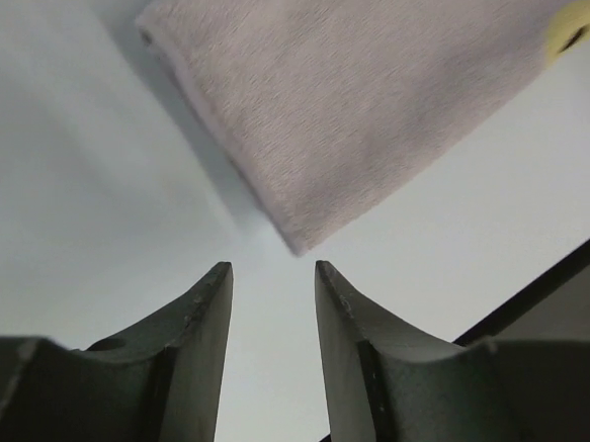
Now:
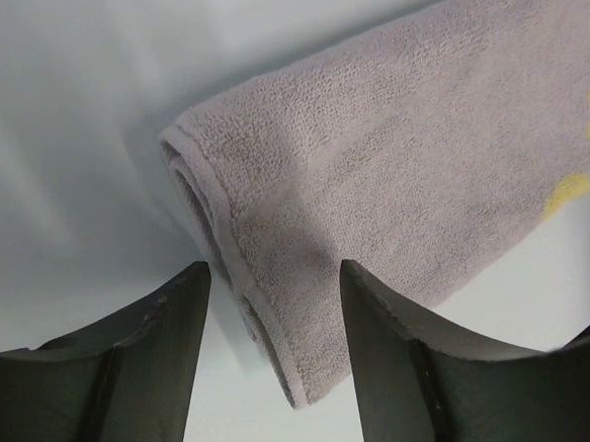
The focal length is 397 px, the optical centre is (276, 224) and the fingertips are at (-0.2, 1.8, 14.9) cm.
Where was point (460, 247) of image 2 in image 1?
[443, 96]
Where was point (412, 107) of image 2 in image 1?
out of view
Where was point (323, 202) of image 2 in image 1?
[287, 64]
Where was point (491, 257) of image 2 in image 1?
[484, 102]
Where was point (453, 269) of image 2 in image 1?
[440, 117]
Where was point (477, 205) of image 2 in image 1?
[455, 56]
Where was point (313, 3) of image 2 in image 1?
out of view
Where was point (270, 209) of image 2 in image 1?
[235, 71]
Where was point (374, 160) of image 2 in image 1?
[332, 19]
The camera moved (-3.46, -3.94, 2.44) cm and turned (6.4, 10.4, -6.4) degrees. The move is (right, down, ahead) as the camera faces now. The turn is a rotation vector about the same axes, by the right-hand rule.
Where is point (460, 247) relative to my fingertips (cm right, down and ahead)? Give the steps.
Match in image 1: (443, 96)
Lens distortion: small
With the camera's turn undone = (443, 96) rotated by (-6.4, -10.4, 6.4) degrees = (370, 163)
Shift in x = 370 - 460 = -90 px
Pixels from centre = 370 - 276 = 94 px
Depth = (focal length * move right - pixels from centre * move ahead) / shift = (397 * (-3.46) - 94 * 2.44) / (-90) = (-1373.62 - 229.36) / (-90) = -1602.98 / (-90) = 17.8 cm
Right of the camera = (x - centre x) * depth / focal length = (460 - 276) * 17.8 / 397 = 8.2 cm
Down from the camera = (y - centre y) * depth / focal length = (247 - 224) * 17.8 / 397 = 1.0 cm
Offset = (right, down, depth) - fingertips = (8.2, 1.0, 17.8) - (-0.2, 1.8, 14.9) = (8.4, -0.8, 2.9) cm
If I closed now, would that point be between the fingertips? no
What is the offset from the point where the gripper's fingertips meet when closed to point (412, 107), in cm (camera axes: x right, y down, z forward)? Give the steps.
Match in image 1: out of view, so can't triangulate
Depth by eye: about 15.2 cm
Right of the camera = (x - centre x) * depth / focal length = (412 - 276) * 15.2 / 397 = 5.2 cm
Down from the camera = (y - centre y) * depth / focal length = (107 - 224) * 15.2 / 397 = -4.5 cm
Offset = (right, down, depth) - fingertips = (5.2, -4.5, 15.2) - (-0.2, 1.8, 14.9) = (5.4, -6.3, 0.3) cm
If I closed now, would that point be between the fingertips? no
